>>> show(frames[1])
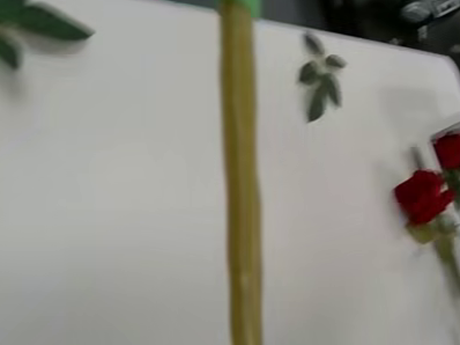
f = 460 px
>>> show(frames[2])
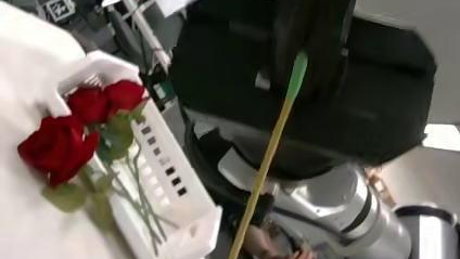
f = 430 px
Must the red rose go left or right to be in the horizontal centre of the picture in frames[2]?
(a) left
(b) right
b

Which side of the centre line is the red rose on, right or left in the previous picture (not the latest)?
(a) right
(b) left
a

